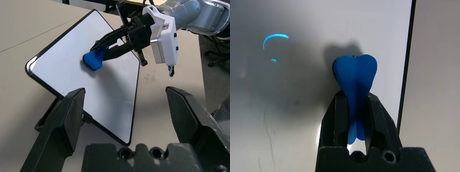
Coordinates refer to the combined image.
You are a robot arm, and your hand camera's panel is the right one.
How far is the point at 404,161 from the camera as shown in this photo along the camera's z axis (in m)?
0.06

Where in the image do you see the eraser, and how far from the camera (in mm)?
(355, 73), 112 mm

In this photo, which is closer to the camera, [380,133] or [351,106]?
[380,133]

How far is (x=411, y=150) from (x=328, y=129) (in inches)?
1.70

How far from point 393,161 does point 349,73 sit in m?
0.07

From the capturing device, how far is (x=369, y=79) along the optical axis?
112 millimetres

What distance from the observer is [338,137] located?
76 millimetres

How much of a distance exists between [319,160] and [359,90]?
2.55 inches

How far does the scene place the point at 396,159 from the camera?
0.205 feet

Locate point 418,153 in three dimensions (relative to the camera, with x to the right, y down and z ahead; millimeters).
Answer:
(35, 31, 64)

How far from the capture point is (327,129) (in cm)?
8.1

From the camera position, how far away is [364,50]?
0.15 m

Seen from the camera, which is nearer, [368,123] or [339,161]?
[339,161]

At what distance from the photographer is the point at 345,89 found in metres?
0.11

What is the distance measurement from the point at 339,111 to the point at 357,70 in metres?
0.04

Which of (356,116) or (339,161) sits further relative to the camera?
(356,116)

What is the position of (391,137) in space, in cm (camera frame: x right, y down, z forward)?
(2.6, 2.8, 7.6)

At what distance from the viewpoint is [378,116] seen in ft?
0.29
